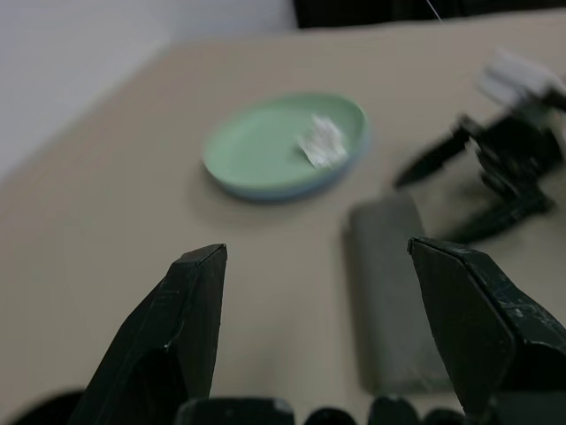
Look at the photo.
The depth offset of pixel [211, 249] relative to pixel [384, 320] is -14.0 cm.
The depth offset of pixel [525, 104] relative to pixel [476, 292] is 16.3 cm.
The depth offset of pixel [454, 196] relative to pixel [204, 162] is -8.6 cm.
